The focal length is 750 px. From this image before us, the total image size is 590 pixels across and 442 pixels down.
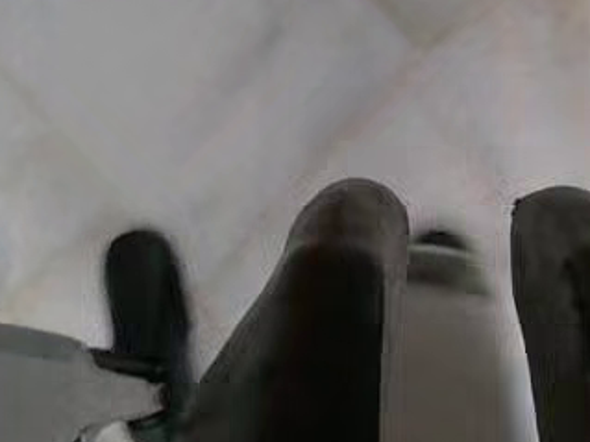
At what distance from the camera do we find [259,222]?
64.8cm

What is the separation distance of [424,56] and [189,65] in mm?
199

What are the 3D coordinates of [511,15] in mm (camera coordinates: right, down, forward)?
(180, -171, 596)

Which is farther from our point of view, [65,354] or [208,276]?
[208,276]

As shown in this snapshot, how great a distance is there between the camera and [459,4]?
0.60 metres

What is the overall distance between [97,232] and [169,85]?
0.460 ft

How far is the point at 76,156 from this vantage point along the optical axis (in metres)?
0.67

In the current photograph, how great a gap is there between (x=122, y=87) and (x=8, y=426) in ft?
1.08

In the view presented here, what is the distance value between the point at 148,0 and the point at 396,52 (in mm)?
215

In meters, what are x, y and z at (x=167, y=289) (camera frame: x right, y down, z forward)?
(-0.097, 0.053, 0.608)

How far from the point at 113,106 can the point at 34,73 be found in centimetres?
7.5

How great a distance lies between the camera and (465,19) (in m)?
0.60

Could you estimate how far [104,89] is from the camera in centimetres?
66.1

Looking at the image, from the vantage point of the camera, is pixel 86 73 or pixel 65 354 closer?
pixel 65 354

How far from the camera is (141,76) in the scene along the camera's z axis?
654 millimetres

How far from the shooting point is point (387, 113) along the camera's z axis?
620 millimetres

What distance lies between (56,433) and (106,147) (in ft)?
0.94

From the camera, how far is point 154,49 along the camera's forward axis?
0.65 m

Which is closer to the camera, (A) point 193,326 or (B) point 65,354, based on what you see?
(B) point 65,354

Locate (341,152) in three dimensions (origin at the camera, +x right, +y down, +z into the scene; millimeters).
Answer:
(39, -58, 630)

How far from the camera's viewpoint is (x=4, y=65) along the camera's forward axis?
0.68m
